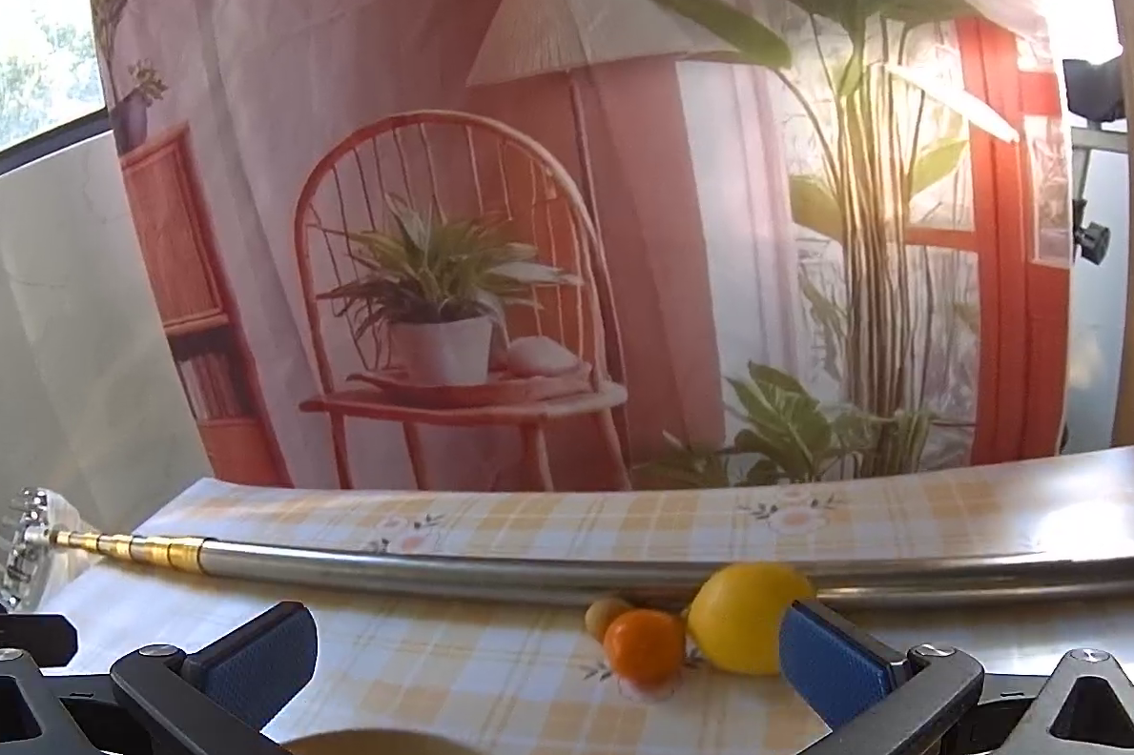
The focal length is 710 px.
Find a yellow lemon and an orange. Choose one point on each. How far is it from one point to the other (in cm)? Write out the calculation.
Yellow lemon: pixel (736, 608), depth ≈ 30.9 cm
Orange: pixel (647, 643), depth ≈ 33.0 cm
Difference across the image ≈ 4.4 cm
Depth difference = 33.0 − 30.9 = 2.1 cm
Straight-line distance = √(difference across the image² + depth difference²) = √(4.4² + 2.1²) = 4.9 cm
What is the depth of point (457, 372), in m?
0.867
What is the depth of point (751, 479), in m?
0.800
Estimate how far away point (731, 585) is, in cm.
31.6
